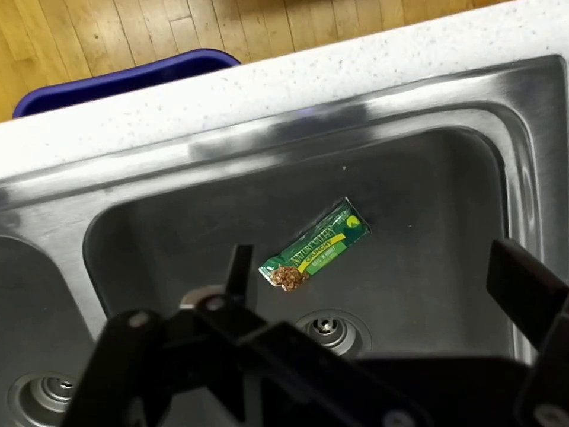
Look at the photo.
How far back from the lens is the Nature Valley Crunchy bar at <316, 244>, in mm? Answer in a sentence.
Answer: In camera coordinates, the Nature Valley Crunchy bar at <316, 244> has a depth of 485 millimeters.
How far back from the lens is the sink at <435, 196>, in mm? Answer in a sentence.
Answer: In camera coordinates, the sink at <435, 196> has a depth of 479 millimeters.
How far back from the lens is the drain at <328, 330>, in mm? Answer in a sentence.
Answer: In camera coordinates, the drain at <328, 330> has a depth of 541 millimeters.
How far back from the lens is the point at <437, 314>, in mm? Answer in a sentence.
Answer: In camera coordinates, the point at <437, 314> has a depth of 533 millimeters.
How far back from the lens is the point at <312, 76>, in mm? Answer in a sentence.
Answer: In camera coordinates, the point at <312, 76> has a depth of 328 millimeters.
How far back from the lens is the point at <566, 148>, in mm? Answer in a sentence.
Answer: In camera coordinates, the point at <566, 148> has a depth of 341 millimeters.
